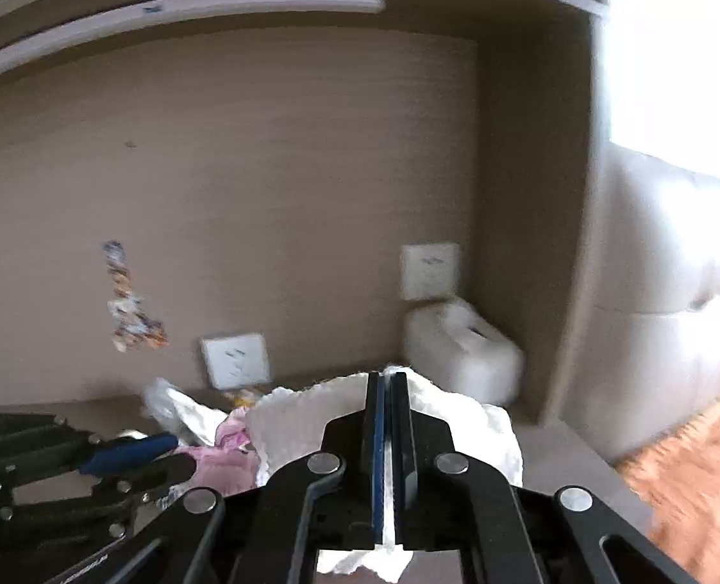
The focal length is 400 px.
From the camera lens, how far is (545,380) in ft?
1.46

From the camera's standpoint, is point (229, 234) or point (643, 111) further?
point (643, 111)

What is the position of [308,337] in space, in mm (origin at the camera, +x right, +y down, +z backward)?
(-76, 67, -576)

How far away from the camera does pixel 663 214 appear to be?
506mm

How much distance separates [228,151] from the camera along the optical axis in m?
0.45

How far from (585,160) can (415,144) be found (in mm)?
237

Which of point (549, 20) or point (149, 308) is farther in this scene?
point (149, 308)

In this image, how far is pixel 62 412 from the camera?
0.48m

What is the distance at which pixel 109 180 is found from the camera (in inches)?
16.36

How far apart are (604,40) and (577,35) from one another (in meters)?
0.03

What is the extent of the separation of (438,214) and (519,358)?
0.761 ft

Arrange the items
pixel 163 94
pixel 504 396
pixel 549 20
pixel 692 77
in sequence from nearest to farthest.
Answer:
pixel 549 20 < pixel 163 94 < pixel 504 396 < pixel 692 77

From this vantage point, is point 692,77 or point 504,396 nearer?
point 504,396

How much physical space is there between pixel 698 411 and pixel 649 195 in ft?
1.82

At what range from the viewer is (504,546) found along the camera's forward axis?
5.1 cm

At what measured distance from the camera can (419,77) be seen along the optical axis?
47.1 cm

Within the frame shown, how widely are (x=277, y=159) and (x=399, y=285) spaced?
0.831ft

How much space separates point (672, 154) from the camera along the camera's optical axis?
24.63 inches

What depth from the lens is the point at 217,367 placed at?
0.54m

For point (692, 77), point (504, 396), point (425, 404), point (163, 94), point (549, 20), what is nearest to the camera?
point (425, 404)

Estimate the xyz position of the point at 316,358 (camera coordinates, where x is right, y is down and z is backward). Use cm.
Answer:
(-6.7, 10.0, -59.3)

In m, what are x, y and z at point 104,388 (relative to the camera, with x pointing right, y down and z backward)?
(-0.406, 0.150, -0.515)

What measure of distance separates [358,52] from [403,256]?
11.53 inches
